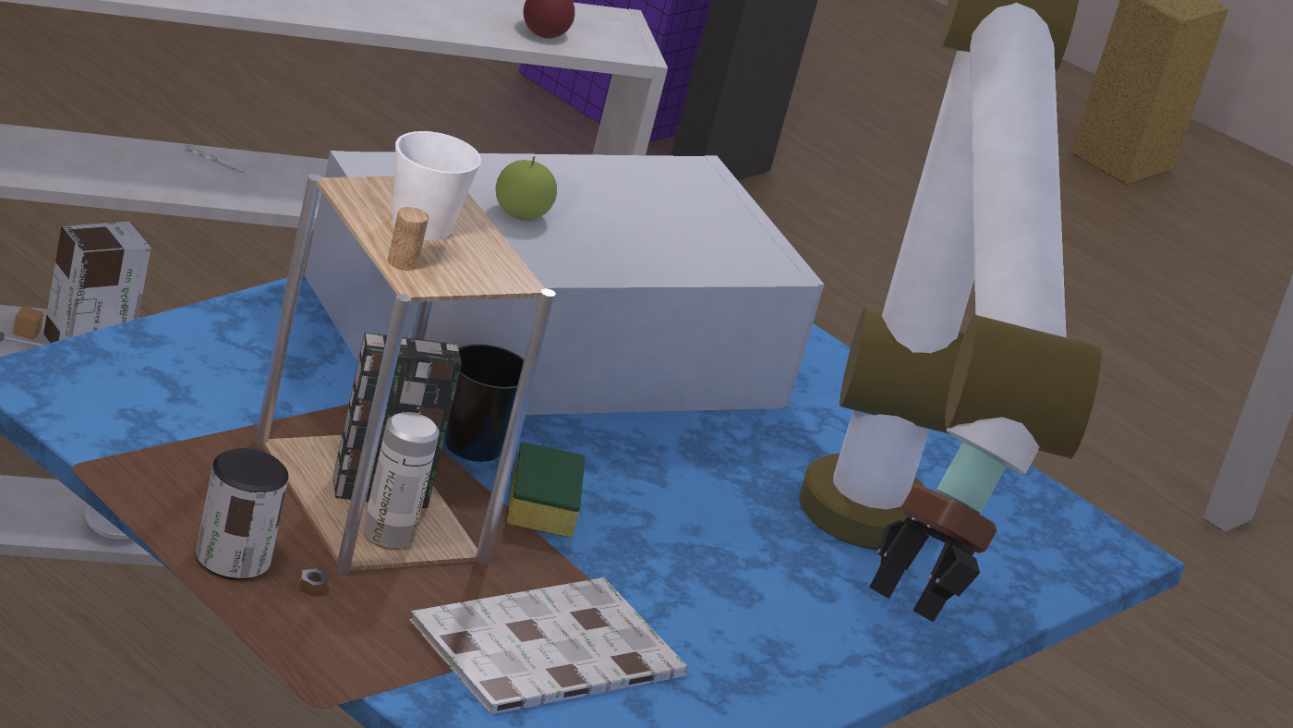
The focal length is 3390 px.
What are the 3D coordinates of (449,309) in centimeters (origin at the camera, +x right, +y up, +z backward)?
(-20.8, 5.8, -357.9)

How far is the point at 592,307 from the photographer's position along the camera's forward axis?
3.654 metres

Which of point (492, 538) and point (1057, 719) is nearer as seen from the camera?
point (492, 538)

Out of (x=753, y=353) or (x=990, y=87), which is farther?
(x=753, y=353)

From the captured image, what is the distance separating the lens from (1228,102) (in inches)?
265.65

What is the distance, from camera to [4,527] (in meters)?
4.583

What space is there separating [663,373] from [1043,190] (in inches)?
24.99

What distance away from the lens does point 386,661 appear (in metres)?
3.240

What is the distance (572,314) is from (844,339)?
2040 mm

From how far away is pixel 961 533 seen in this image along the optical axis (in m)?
3.083

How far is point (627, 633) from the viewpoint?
3.356 m

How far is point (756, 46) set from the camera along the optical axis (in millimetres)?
5901

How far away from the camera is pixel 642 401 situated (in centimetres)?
375.3

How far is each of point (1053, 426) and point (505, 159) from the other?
0.971 m

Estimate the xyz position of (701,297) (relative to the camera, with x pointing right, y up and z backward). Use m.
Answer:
(0.060, 0.073, -3.706)

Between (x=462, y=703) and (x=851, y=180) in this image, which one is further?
(x=851, y=180)

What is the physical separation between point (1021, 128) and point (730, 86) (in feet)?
8.618
